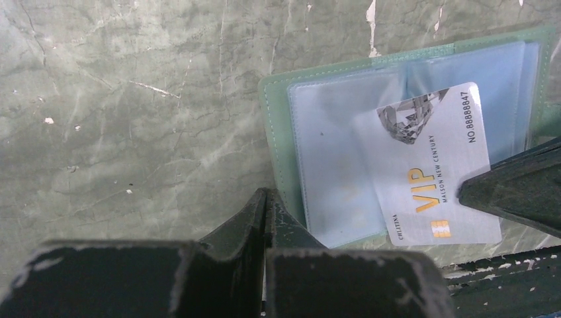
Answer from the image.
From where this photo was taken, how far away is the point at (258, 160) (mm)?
~146 mm
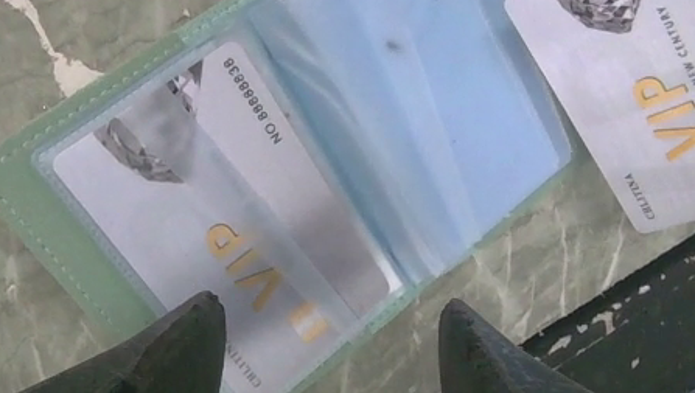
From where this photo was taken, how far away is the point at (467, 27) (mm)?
~195 mm
